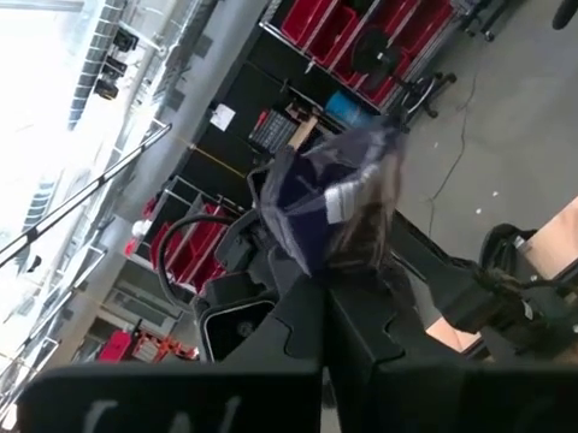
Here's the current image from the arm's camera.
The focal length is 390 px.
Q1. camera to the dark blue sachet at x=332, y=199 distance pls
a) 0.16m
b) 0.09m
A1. b)

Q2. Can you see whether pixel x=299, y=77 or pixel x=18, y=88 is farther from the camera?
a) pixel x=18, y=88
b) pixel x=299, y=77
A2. b)

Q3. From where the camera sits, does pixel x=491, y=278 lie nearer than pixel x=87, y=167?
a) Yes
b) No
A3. a)

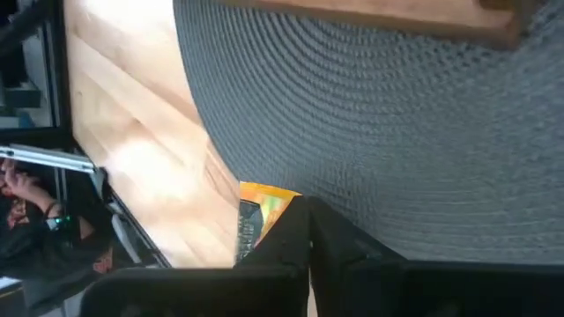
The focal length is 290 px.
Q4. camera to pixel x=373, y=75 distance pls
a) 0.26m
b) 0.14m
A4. b)

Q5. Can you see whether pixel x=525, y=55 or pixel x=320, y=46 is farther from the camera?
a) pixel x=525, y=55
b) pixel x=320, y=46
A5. b)

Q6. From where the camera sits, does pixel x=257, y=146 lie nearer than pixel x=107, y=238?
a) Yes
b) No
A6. a)

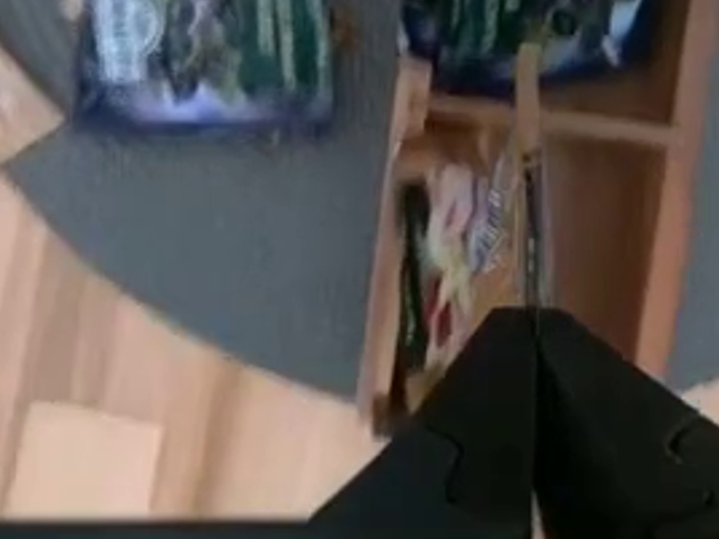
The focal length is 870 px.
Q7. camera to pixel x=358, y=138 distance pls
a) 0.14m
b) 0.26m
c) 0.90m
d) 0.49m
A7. b)

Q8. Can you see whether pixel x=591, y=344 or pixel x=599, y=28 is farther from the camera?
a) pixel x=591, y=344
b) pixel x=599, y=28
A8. b)

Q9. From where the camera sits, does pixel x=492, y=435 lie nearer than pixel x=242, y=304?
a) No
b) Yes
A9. b)

